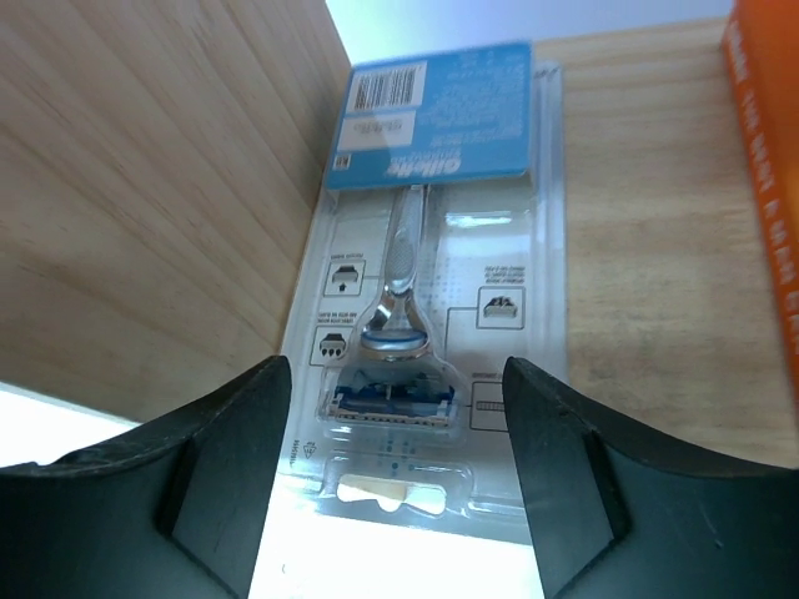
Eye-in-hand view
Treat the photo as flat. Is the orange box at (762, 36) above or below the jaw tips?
above
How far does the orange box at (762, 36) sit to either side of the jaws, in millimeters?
132 millimeters to the right
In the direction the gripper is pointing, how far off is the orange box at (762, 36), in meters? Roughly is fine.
about 0.10 meters
